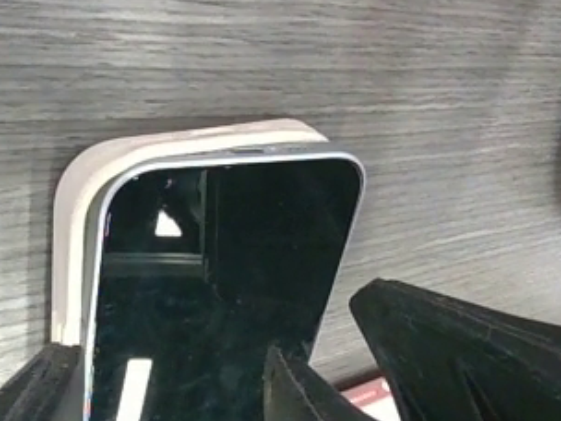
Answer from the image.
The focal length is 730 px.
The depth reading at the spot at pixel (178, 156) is 6.2 inches.
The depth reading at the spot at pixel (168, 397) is 7.5 inches.
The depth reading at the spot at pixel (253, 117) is 7.2 inches.
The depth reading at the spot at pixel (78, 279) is 6.2 inches.
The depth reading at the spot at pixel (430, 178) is 9.7 inches.
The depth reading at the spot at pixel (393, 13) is 7.7 inches.
